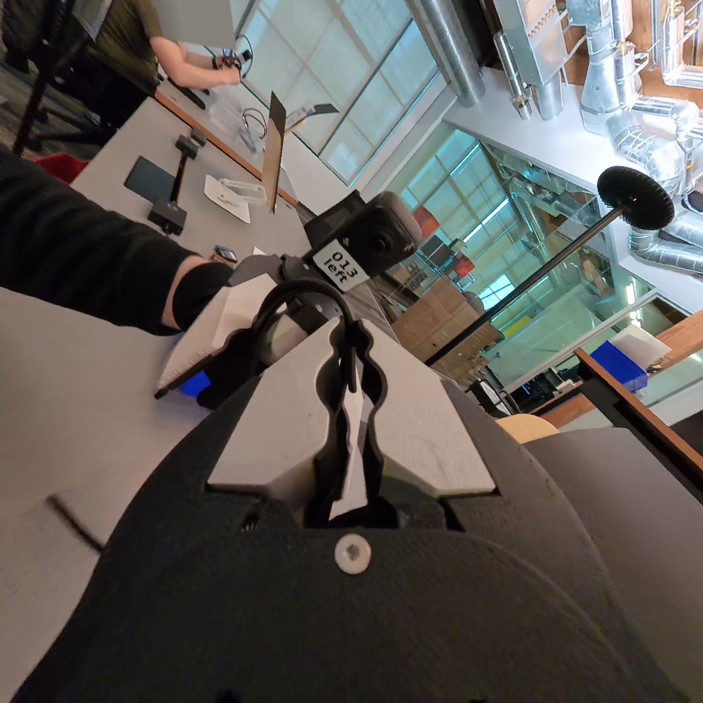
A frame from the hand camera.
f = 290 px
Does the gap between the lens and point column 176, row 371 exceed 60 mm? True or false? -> True
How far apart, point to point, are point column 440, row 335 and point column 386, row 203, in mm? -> 3568 mm
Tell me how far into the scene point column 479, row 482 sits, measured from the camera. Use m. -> 0.065 m
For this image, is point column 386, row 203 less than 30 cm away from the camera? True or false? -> True
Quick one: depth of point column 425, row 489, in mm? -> 64 mm
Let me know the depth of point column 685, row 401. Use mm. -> 2811 mm
